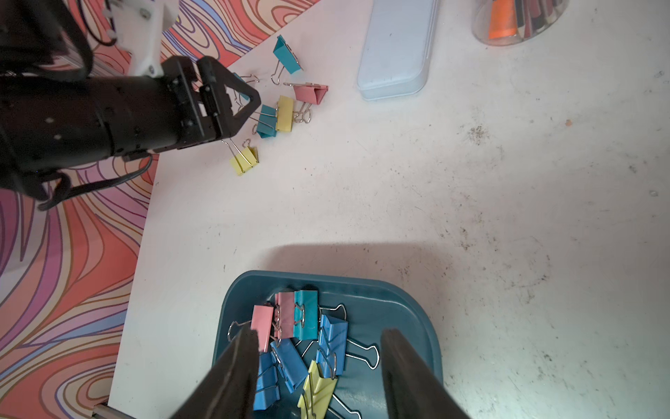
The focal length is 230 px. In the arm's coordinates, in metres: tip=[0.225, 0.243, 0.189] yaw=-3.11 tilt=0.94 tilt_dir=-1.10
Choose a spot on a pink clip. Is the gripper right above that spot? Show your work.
Pink clip: pixel (284, 303)
Spot straight below the gripper: (412, 319)
Error right in the picture ≈ -0.149 m
Error up in the picture ≈ 0.013 m
Picture right, in the arm's axes = (cos(yaw), sin(yaw)) = (cos(-3.11), sin(-3.11)) = (-1.000, -0.032)
Picture up, in the arm's axes = (-sin(yaw), cos(yaw)) = (0.032, -1.000)
Move = error right × picture right + error up × picture up = -0.149 × (-1.000, -0.032) + 0.013 × (0.032, -1.000) = (0.149, -0.008) m
Target = tip + move = (0.225, 0.243) + (0.149, -0.008) = (0.374, 0.235) m
Distance to move = √(0.149² + (-0.008)²) = 0.149 m
Lined up (within 0.02 m)? 0.149 ≥ 0.02, so no
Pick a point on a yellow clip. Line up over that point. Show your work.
Yellow clip: pixel (312, 405)
Spot straight below the gripper: (412, 319)
Error right in the picture ≈ -0.109 m
Error up in the picture ≈ -0.083 m
Picture right, in the arm's axes = (cos(yaw), sin(yaw)) = (cos(-3.11), sin(-3.11)) = (-1.000, -0.032)
Picture up, in the arm's axes = (-sin(yaw), cos(yaw)) = (0.032, -1.000)
Move = error right × picture right + error up × picture up = -0.109 × (-1.000, -0.032) + (-0.083) × (0.032, -1.000) = (0.106, 0.086) m
Target = tip + move = (0.225, 0.243) + (0.106, 0.086) = (0.331, 0.329) m
Distance to move = √(0.106² + 0.086²) = 0.136 m
Lined up before moving (within 0.02 m)? 0.136 ≥ 0.02, so no
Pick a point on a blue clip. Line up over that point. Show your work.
Blue clip: pixel (294, 373)
Spot straight below the gripper: (412, 319)
Error right in the picture ≈ -0.140 m
Error up in the picture ≈ -0.060 m
Picture right, in the arm's axes = (cos(yaw), sin(yaw)) = (cos(-3.11), sin(-3.11)) = (-1.000, -0.032)
Picture up, in the arm's axes = (-sin(yaw), cos(yaw)) = (0.032, -1.000)
Move = error right × picture right + error up × picture up = -0.140 × (-1.000, -0.032) + (-0.060) × (0.032, -1.000) = (0.138, 0.064) m
Target = tip + move = (0.225, 0.243) + (0.138, 0.064) = (0.363, 0.307) m
Distance to move = √(0.138² + 0.064²) = 0.152 m
Lined up before moving (within 0.02 m)? 0.152 ≥ 0.02, so no
